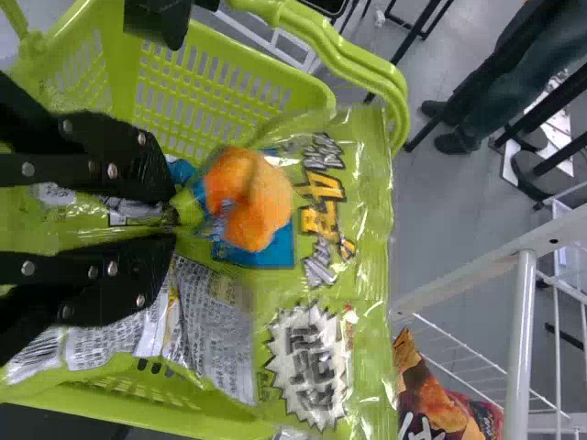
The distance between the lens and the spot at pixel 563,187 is 6.9 feet.
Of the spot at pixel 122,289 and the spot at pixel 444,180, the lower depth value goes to the spot at pixel 122,289.
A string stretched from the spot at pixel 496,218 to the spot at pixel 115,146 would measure 6.8 feet.
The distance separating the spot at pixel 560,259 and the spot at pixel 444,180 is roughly 2.2 feet.
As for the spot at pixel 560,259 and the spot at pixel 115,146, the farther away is the spot at pixel 560,259.
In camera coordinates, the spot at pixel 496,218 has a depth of 6.2 feet.
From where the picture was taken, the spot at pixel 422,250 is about 5.4 feet away.
